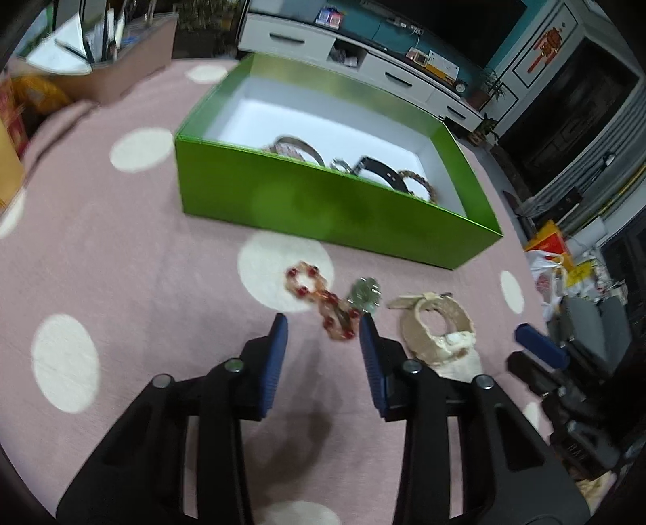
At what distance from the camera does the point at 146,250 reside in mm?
147

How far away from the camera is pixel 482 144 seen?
2.105m

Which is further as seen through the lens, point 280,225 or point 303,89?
point 303,89

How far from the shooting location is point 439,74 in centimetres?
149.9

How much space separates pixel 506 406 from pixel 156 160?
28.8 centimetres

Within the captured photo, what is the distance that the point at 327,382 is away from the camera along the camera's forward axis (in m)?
0.153

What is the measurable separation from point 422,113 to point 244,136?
23.9 cm

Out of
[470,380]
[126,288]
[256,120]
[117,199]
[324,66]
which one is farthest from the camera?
[324,66]

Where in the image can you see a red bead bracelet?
[319, 301]

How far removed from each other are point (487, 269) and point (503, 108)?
2.658 m

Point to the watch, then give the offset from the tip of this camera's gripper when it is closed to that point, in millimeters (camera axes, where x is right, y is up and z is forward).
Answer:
[454, 341], offset (97, -29, 27)

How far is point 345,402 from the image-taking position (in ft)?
0.490

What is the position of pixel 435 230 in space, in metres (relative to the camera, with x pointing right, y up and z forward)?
(0.091, 0.021, 0.186)

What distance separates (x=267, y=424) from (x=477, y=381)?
0.123 metres

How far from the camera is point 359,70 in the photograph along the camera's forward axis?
136.8cm

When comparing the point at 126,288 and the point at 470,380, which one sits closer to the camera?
the point at 126,288

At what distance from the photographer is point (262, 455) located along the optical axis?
11.3 cm

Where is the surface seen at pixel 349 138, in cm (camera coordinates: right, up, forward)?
(3.4, 15.3, 29.8)

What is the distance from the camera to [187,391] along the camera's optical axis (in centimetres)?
6.7

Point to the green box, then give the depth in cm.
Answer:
[303,198], 16.0 cm
